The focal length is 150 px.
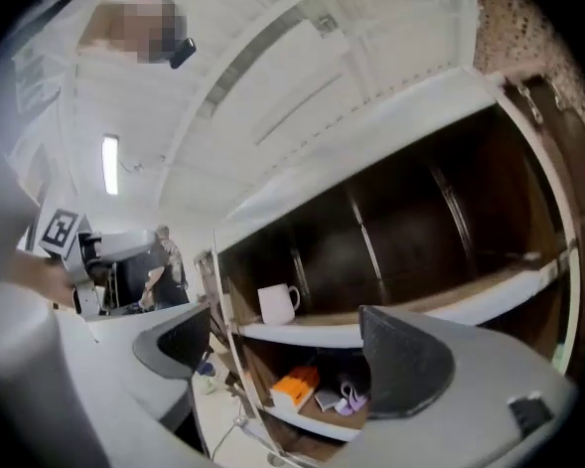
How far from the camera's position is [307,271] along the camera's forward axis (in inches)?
29.10

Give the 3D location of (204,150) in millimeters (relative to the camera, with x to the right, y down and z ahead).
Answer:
(-1390, -1315, 1958)

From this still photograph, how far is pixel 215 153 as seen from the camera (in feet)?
6.89

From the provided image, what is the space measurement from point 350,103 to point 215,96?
6.398 feet

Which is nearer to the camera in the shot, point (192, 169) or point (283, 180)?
point (283, 180)

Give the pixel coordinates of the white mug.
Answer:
[277,303]

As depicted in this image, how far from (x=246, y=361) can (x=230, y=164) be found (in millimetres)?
2845

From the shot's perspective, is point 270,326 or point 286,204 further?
point 270,326

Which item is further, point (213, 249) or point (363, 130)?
point (213, 249)

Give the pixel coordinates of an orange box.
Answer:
[295,387]

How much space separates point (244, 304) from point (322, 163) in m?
0.48

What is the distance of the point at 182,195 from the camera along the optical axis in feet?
9.05

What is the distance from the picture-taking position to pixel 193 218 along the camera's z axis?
3.27 meters

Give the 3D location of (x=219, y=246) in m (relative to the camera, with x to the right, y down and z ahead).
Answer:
(-0.226, 0.041, 0.431)

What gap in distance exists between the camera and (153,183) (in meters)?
2.12

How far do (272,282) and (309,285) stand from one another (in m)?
0.21

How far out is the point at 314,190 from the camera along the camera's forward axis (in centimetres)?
23.6

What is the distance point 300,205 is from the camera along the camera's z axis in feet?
0.87

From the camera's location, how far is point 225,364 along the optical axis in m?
0.43
